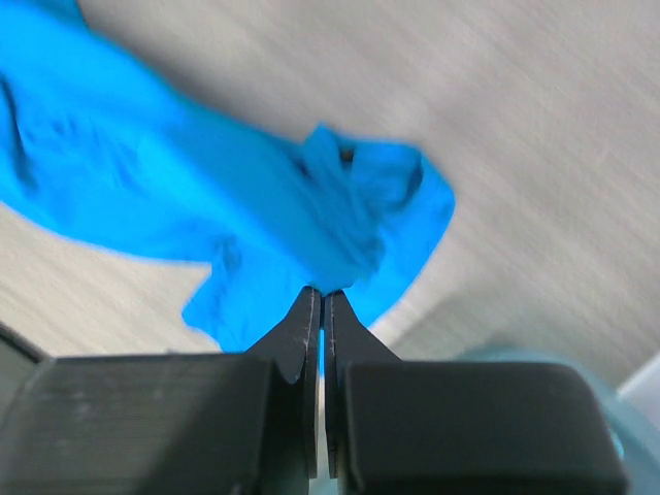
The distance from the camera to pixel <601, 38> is 12.8 inches.
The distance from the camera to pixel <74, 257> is 15.8 inches.
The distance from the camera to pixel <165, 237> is 15.2 inches.
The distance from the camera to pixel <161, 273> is 15.7 inches.
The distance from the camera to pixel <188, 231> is 15.1 inches.
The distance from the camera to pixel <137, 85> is 11.8 inches.
